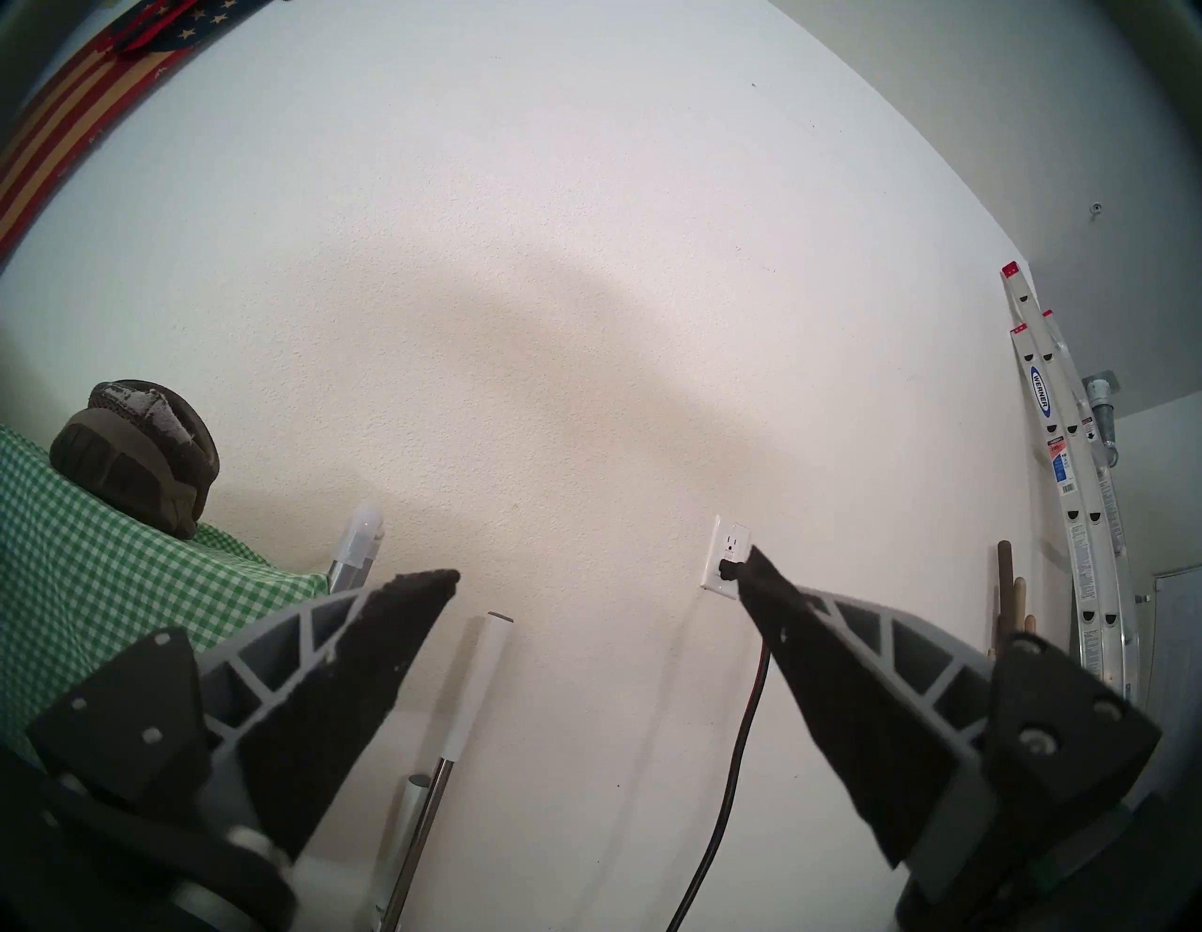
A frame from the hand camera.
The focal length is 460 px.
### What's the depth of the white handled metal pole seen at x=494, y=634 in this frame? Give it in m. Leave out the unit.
0.502

